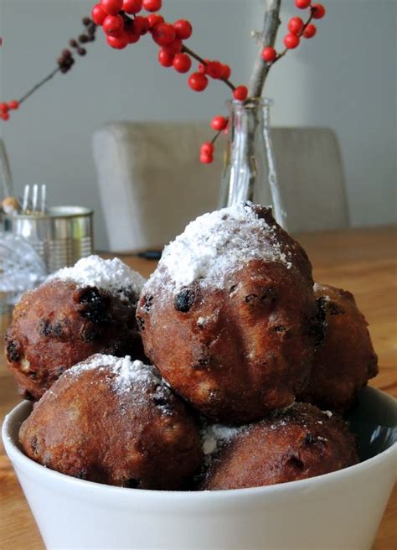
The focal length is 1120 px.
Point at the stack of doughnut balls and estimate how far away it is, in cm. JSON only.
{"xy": [192, 363], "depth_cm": 52.3}
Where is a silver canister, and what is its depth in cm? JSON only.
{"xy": [57, 234], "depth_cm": 107.5}
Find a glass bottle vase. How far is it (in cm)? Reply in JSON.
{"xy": [250, 159], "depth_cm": 90.8}
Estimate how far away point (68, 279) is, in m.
0.594
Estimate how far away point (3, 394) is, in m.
0.748
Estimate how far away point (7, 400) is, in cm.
73.6
